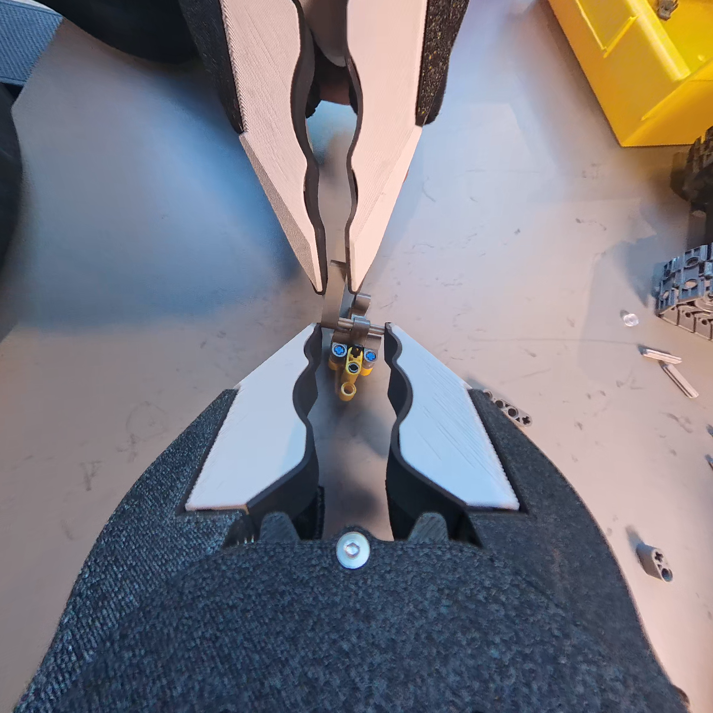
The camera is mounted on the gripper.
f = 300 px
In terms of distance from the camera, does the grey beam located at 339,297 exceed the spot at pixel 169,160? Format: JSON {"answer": false}
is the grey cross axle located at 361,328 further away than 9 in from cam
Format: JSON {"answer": false}
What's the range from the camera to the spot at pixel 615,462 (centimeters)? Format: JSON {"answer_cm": 16.8}
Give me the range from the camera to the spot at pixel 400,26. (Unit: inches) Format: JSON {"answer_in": 3.7}
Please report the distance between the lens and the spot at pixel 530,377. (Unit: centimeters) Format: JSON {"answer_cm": 17.5}
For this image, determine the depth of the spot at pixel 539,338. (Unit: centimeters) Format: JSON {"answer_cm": 18.3}
